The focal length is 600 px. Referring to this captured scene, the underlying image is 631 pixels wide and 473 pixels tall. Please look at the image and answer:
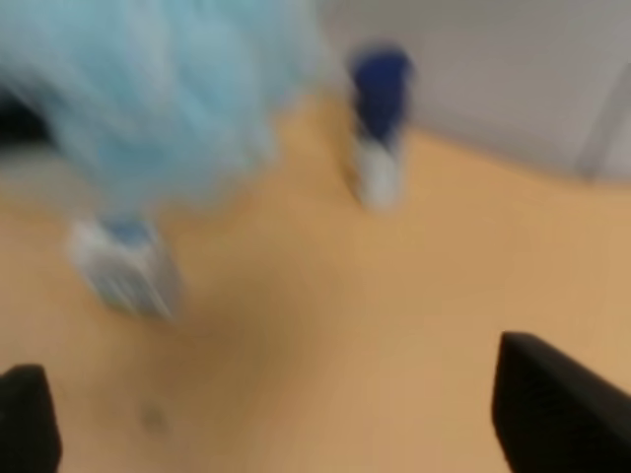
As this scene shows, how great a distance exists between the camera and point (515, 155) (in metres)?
0.60

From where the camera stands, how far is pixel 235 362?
0.51 m

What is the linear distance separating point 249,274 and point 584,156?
336 millimetres

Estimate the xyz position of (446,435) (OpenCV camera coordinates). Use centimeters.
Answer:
(9.5, 14.2, 46.4)

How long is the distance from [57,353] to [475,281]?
366 millimetres

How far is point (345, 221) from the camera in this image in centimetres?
57.2

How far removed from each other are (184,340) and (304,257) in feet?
0.42

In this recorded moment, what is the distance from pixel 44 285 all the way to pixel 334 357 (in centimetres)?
27.9

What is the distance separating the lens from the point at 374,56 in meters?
0.49

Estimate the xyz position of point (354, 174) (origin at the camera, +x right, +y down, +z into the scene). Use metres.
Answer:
(0.032, -0.072, 0.585)

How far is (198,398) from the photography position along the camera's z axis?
19.44 inches

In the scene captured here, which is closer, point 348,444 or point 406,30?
point 348,444

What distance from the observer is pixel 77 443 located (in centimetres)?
48.3

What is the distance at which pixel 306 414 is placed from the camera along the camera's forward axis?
18.90 inches

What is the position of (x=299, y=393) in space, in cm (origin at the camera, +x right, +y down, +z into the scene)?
(-1.8, 11.7, 48.9)

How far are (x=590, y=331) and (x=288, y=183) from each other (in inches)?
11.92

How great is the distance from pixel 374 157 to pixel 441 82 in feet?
0.47

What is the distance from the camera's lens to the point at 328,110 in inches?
25.50

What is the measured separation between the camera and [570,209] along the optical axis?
55.9cm

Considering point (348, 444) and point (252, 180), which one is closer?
point (348, 444)
